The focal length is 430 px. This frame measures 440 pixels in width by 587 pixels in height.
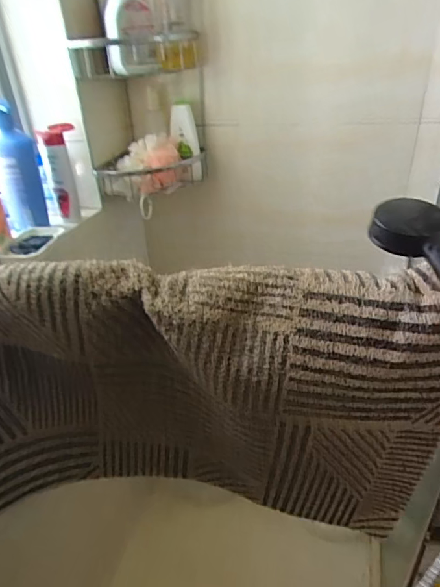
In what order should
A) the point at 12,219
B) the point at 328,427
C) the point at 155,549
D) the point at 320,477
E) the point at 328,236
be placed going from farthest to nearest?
the point at 155,549
the point at 328,236
the point at 12,219
the point at 320,477
the point at 328,427

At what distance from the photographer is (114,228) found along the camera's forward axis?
1033 mm

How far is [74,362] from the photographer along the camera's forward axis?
0.67 meters

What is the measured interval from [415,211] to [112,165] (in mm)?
686

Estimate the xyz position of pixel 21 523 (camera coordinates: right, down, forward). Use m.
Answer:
(-0.522, 0.606, 1.093)

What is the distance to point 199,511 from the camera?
4.030ft

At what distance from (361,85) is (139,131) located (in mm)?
530

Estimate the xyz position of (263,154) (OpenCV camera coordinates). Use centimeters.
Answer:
(10.2, -32.0, 100.2)

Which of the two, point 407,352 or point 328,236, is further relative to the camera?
point 328,236

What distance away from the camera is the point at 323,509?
2.469 feet

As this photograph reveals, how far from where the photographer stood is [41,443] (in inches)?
29.28

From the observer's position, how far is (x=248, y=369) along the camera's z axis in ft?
1.88

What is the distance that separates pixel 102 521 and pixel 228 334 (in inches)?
35.67

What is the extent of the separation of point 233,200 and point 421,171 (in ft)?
1.37

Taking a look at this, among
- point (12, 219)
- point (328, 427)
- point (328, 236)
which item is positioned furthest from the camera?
point (328, 236)

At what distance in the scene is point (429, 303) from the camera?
528 mm

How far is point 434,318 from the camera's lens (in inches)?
20.51

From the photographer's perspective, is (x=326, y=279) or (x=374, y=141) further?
(x=374, y=141)

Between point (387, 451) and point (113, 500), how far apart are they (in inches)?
34.51

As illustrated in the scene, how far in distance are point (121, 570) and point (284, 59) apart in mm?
1318

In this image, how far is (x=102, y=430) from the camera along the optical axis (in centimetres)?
77.2

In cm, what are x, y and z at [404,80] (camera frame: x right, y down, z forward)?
(36.5, -42.0, 86.0)

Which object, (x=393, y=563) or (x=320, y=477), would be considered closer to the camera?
(x=320, y=477)
